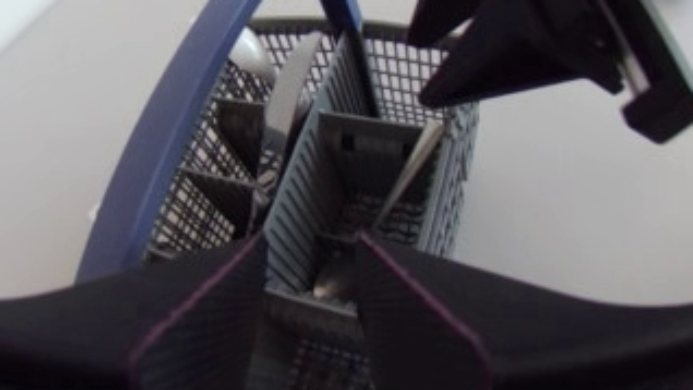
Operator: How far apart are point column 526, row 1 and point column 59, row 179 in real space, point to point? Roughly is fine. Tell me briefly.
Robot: The distance is about 18 inches.
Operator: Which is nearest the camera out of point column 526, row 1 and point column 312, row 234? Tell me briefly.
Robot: Point column 526, row 1, it seems.
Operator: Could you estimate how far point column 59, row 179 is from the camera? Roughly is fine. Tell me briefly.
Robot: Somewhere near 17 inches.
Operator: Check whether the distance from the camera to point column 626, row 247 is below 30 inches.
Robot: yes
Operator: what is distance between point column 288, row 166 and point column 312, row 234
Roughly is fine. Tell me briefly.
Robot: That's roughly 2 inches.
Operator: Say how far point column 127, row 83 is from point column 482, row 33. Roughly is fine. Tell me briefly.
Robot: 17 inches or so.
